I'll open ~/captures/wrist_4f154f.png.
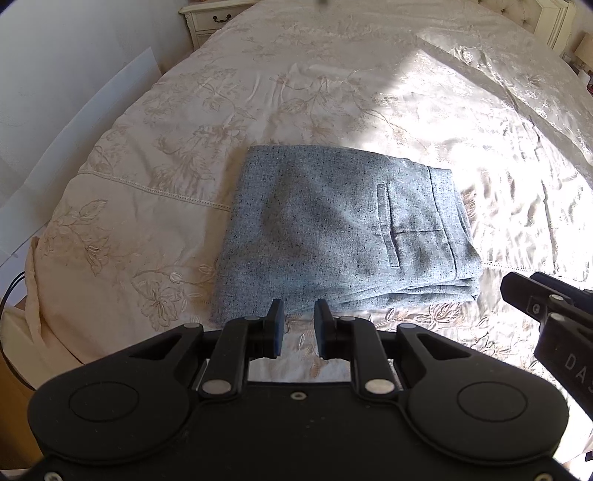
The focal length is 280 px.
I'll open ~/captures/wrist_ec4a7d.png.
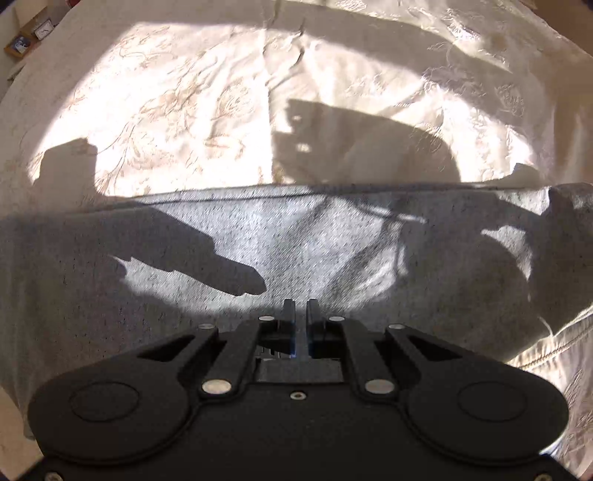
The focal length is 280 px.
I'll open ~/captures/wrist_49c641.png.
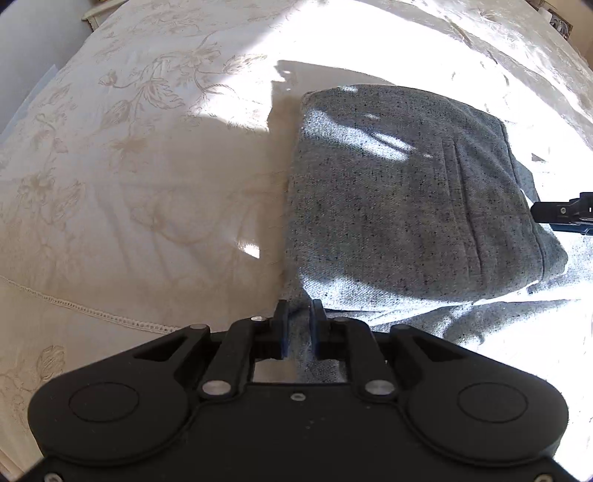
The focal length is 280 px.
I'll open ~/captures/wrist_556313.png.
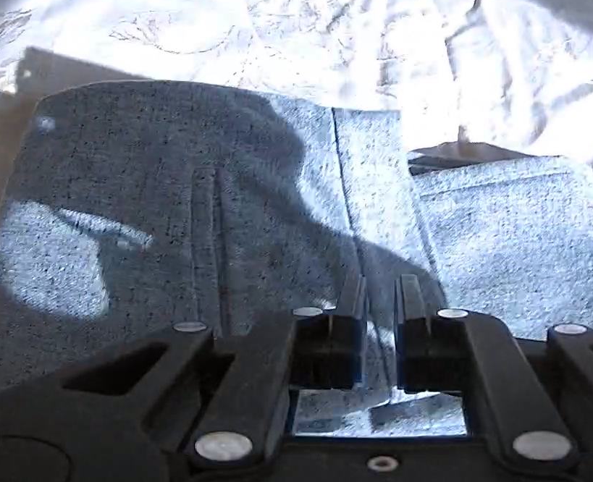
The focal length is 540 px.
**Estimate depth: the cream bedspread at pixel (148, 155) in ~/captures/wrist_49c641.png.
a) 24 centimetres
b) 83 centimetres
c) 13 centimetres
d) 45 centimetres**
a)

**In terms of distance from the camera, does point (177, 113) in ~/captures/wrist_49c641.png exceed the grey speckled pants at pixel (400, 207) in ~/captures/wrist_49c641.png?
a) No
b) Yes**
b)

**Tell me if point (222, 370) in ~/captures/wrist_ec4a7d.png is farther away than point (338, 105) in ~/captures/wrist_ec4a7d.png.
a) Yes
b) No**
b)

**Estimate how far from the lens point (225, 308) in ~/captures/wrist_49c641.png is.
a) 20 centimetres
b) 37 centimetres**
a)

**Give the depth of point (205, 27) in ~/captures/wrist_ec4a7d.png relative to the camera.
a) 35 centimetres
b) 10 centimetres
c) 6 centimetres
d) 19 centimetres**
a)

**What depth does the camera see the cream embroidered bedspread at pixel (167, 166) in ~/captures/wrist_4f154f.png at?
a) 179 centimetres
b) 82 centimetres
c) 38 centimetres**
c)

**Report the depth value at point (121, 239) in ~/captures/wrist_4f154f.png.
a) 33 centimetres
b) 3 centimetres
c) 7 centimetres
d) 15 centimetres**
a)

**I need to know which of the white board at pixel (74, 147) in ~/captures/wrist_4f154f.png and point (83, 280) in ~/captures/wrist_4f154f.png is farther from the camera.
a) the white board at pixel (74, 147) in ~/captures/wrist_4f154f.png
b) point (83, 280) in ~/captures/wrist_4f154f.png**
a)

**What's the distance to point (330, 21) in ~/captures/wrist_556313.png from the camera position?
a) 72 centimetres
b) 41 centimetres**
b)

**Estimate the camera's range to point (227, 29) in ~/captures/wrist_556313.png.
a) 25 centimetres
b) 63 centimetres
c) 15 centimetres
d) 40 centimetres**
d)

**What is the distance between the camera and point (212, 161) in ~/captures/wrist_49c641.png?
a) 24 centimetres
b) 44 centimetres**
a)

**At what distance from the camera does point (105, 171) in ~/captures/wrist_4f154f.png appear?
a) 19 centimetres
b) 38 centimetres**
b)

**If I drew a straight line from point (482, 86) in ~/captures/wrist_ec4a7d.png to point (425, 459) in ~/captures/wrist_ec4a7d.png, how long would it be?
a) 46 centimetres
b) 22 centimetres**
a)

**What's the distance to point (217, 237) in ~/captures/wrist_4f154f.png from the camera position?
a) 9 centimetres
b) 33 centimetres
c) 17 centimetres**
b)

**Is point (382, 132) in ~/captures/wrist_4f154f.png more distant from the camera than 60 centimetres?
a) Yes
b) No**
b)

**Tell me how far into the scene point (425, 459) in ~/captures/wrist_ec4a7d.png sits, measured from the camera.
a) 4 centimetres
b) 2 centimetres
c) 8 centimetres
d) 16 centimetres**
a)

